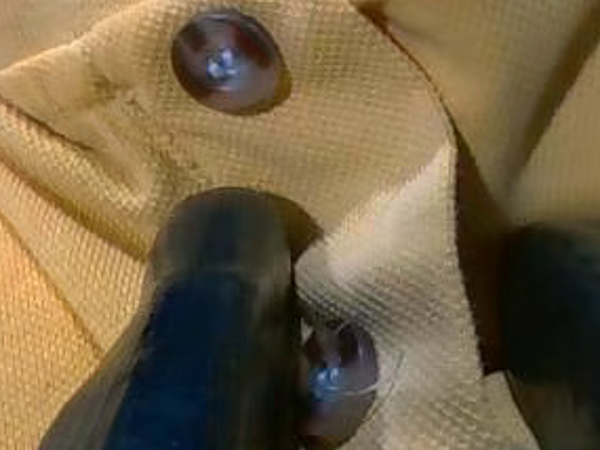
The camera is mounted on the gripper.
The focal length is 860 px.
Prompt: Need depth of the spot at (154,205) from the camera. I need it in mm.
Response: 102mm

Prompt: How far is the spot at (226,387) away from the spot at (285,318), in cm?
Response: 1.9cm

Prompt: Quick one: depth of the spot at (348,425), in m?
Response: 0.087m

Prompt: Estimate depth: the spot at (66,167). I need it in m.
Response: 0.104m

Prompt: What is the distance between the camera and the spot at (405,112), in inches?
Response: 3.6in

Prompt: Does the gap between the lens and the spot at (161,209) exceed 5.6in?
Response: no

